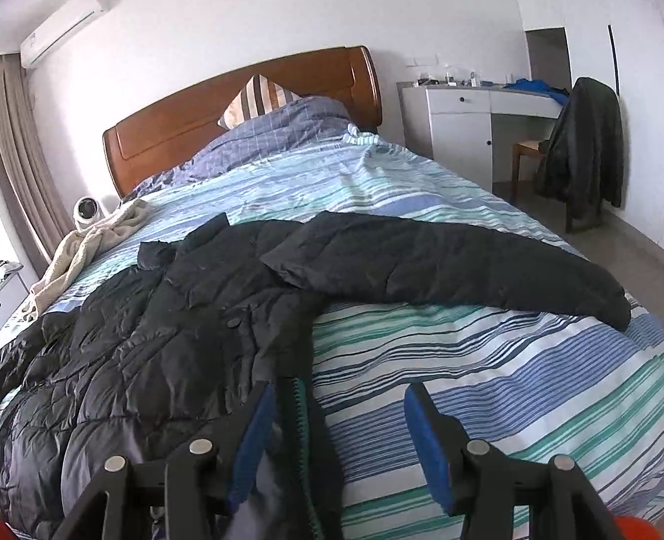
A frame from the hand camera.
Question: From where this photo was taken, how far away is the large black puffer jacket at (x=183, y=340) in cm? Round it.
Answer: 27 cm.

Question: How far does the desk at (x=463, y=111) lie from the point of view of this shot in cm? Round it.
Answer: 147 cm.

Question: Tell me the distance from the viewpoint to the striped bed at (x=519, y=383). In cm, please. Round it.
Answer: 19 cm.

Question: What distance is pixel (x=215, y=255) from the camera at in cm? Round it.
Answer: 49 cm.

